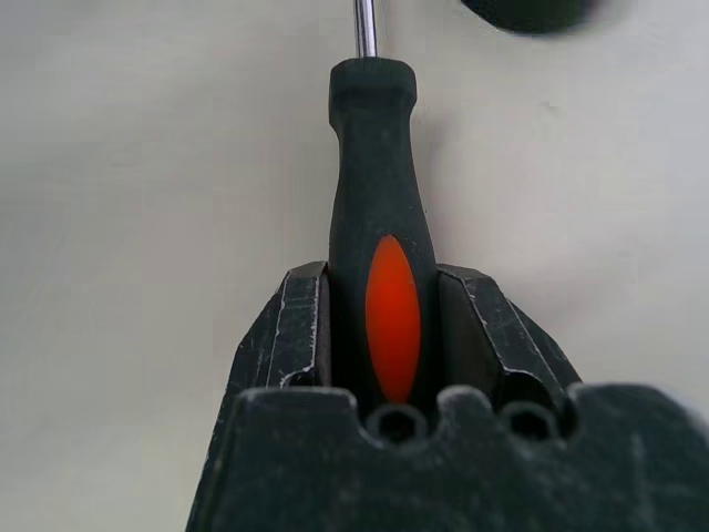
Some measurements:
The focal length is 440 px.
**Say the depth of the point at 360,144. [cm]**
That's 9.6 centimeters.

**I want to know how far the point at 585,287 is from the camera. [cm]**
It's about 11.4 centimeters away.

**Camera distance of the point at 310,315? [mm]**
The point at 310,315 sits about 72 millimeters away.

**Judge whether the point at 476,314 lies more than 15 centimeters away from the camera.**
no

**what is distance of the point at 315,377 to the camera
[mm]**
The camera is 60 millimeters from the point at 315,377.

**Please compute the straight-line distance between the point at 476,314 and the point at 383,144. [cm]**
roughly 4.4 centimeters

